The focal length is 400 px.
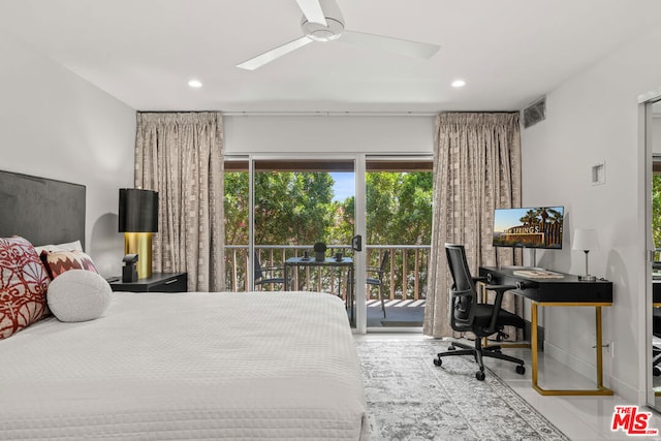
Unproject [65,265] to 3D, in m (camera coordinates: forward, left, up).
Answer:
(2.40, 1.59, -0.27)

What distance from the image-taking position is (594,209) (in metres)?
3.28

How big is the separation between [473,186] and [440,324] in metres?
1.61

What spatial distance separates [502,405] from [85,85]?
4271 millimetres

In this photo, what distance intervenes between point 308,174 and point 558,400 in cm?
326

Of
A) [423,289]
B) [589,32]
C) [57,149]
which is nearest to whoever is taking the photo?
[589,32]

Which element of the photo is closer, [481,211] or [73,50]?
[73,50]

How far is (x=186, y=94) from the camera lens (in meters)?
3.94

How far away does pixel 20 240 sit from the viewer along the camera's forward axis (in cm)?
224

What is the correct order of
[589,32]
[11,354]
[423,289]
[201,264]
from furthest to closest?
[423,289], [201,264], [589,32], [11,354]

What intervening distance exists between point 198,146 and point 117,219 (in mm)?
1162

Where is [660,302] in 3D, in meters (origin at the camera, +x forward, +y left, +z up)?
(2.80, -2.31, -0.57)

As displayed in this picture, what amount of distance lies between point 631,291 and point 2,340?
3780 millimetres

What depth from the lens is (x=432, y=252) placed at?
4594 millimetres

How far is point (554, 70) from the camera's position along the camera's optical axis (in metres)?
3.36

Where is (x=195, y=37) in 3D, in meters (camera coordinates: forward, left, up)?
(2.77, 0.93, 1.26)

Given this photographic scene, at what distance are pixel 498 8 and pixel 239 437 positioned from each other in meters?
2.58

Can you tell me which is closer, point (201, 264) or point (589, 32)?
point (589, 32)

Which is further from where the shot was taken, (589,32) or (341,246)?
(341,246)

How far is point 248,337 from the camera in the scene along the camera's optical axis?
5.72ft

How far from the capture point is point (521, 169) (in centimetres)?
457

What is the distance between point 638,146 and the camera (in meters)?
2.81

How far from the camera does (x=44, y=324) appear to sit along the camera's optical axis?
204cm
